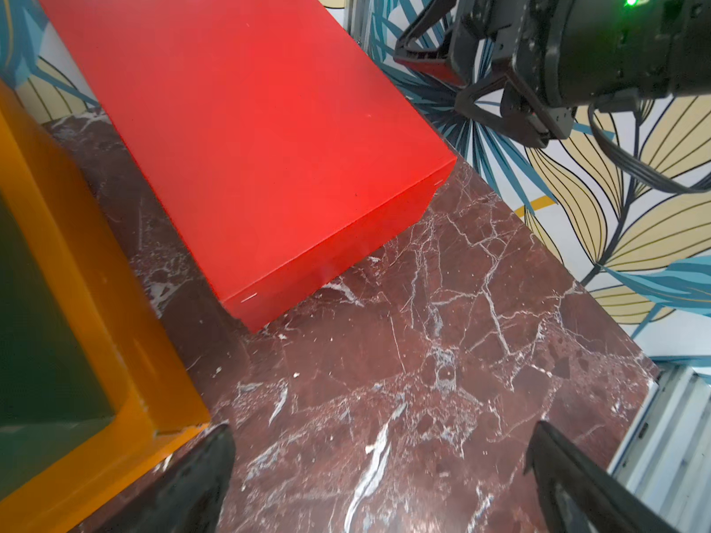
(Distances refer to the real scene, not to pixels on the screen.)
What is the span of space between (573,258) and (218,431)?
0.51 m

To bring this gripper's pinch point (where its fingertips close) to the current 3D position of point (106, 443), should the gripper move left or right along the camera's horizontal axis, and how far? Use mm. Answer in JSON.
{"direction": "left", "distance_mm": 147}

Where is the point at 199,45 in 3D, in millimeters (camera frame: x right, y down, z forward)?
(-149, -201, 304)

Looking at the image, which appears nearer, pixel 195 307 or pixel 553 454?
pixel 553 454

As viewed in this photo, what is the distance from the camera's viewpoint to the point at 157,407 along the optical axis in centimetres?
20.5

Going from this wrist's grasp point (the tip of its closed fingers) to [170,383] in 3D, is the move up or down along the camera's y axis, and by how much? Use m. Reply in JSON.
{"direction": "down", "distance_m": 0.038}

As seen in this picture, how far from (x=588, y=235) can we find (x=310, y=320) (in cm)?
40.0

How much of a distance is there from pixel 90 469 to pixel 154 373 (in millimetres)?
66

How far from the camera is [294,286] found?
28.8 centimetres

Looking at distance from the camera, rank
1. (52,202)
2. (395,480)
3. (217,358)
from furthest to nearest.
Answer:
1. (217,358)
2. (395,480)
3. (52,202)

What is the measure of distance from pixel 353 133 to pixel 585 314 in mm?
379

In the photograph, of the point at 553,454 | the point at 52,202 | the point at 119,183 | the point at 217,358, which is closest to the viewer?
the point at 553,454

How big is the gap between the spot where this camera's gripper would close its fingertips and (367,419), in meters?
0.24

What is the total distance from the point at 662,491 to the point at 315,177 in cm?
50.1

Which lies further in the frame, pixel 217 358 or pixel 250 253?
pixel 217 358

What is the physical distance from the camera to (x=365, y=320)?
347 mm

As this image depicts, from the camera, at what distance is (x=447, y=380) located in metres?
0.33

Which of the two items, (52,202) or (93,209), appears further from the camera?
(93,209)

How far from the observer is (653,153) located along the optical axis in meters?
0.29

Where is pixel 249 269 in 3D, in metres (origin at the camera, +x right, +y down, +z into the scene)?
(-0.077, 0.002, 0.230)

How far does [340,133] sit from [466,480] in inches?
13.77

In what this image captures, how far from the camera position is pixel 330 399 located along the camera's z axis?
12.33 inches

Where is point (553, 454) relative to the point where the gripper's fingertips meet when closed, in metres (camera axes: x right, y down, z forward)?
(0.046, -0.002, -0.017)

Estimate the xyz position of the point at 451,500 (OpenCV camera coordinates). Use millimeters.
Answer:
(96, 218, 290)

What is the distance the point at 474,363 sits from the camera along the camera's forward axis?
34.3 cm

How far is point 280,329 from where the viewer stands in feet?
1.09

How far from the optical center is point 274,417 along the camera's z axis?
302 millimetres
